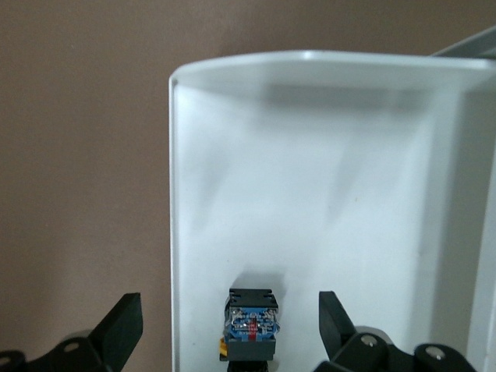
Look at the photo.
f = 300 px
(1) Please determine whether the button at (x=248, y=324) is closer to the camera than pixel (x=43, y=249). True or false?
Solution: True
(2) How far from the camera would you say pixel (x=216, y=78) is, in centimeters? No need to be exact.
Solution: 19 centimeters
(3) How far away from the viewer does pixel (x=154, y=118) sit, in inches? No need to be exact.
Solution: 11 inches
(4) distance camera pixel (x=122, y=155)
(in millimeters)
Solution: 283 millimeters
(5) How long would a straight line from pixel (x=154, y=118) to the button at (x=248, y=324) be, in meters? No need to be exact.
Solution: 0.20 meters
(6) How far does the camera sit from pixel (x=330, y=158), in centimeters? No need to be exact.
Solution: 22 centimeters
